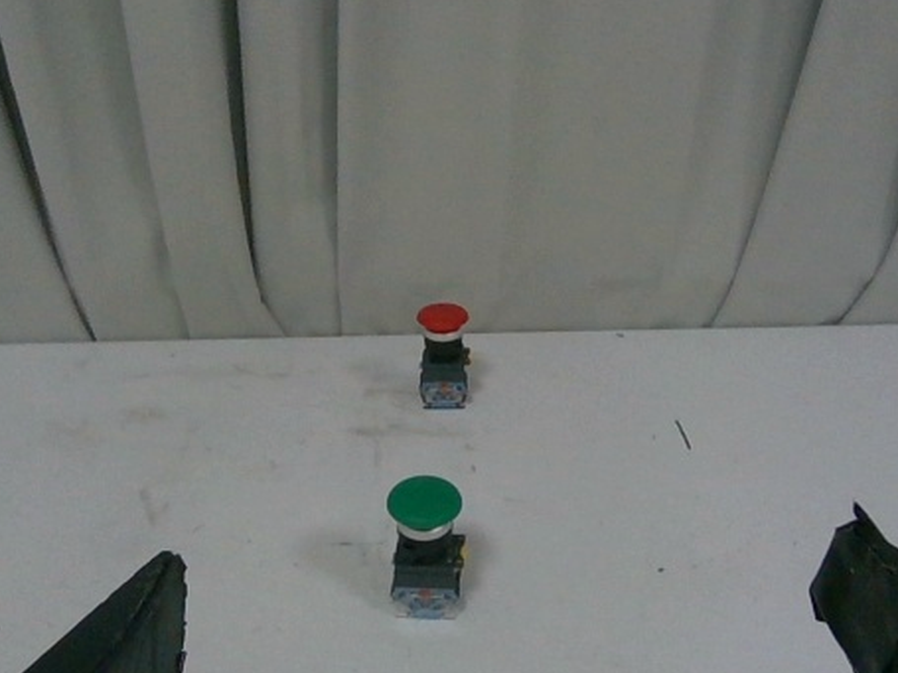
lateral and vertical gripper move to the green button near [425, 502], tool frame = left: 0.1 in / down: 7.2 in
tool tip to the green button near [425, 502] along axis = 9.3 in
